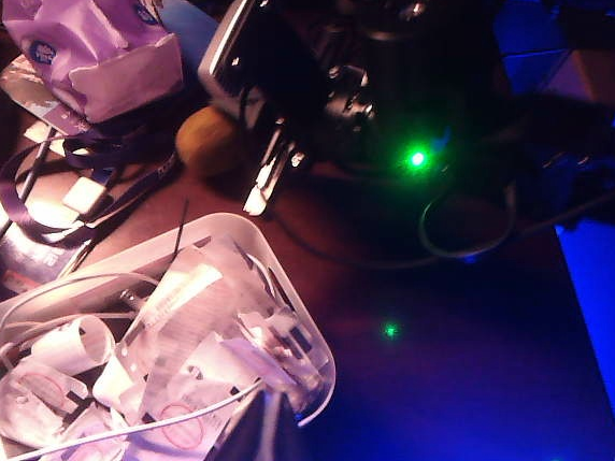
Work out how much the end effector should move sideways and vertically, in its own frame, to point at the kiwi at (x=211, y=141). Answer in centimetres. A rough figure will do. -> 9 left, 8 down
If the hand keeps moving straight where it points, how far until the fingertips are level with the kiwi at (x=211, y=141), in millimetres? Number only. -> 327
